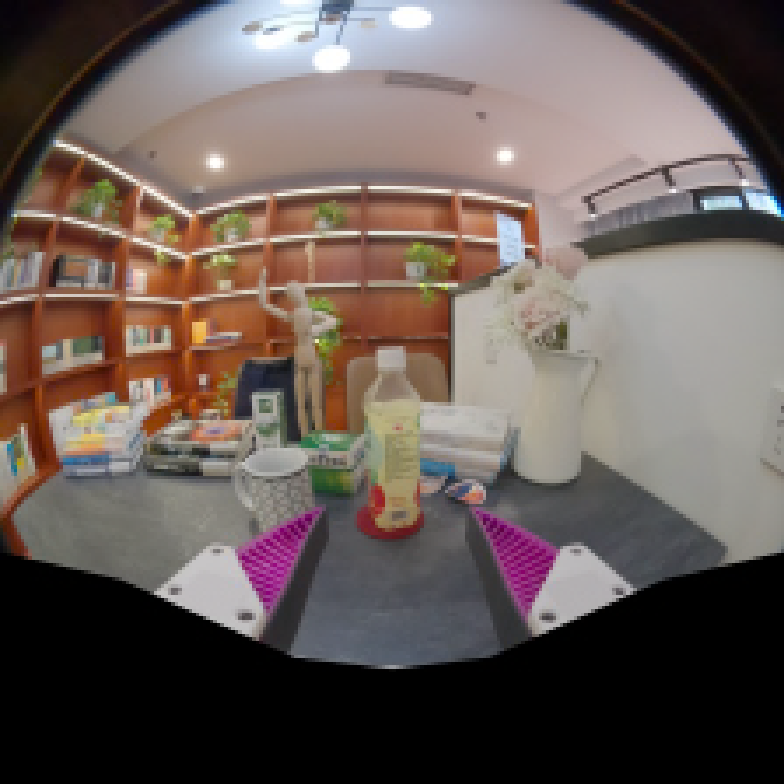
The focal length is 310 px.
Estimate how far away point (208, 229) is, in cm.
215.5
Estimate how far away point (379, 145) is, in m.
1.758
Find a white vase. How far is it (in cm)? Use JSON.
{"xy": [547, 449], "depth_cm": 42.1}
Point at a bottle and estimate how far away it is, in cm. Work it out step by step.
Location: (390, 404)
Edges: (369, 442), (418, 442)
Span in the image = 418 - 369 = 49 px
Actual span ≈ 5.1 cm
Depth = focal length · actual span / span in the image = 310 · 5.1 / 49 = 32.3 cm
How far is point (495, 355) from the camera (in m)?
1.047
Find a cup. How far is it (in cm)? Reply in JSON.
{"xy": [274, 484], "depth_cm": 30.1}
